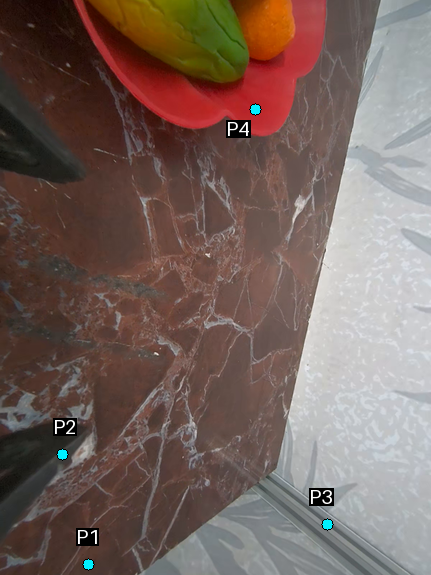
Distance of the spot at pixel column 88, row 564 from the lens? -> 7.9 in
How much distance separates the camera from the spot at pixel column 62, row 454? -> 2.9 in
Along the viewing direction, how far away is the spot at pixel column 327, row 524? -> 14.4 in
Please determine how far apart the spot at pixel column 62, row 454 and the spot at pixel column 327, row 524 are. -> 19.0 in
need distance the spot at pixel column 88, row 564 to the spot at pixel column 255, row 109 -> 15.8 in
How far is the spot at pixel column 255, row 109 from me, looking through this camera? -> 7.6 in
